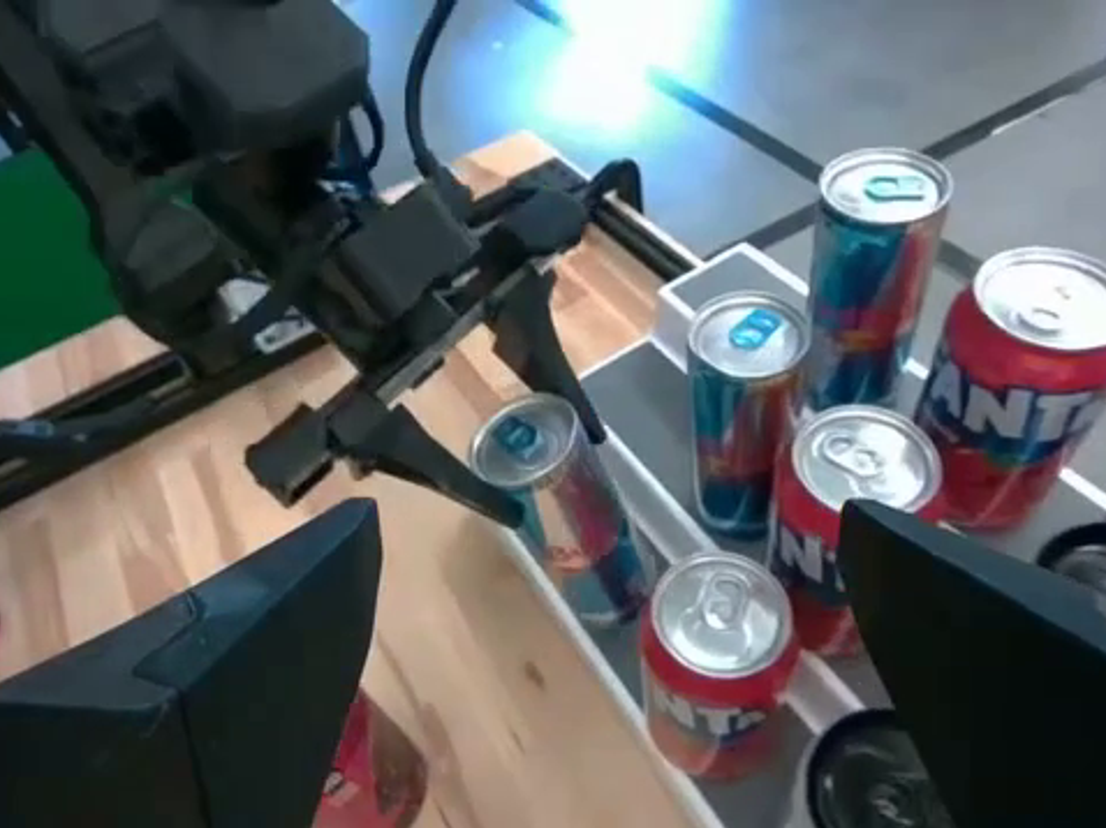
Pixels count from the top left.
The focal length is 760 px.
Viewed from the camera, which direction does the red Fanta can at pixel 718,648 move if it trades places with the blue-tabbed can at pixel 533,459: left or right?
Left
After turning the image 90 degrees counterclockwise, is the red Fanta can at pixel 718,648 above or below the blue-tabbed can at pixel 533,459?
Above
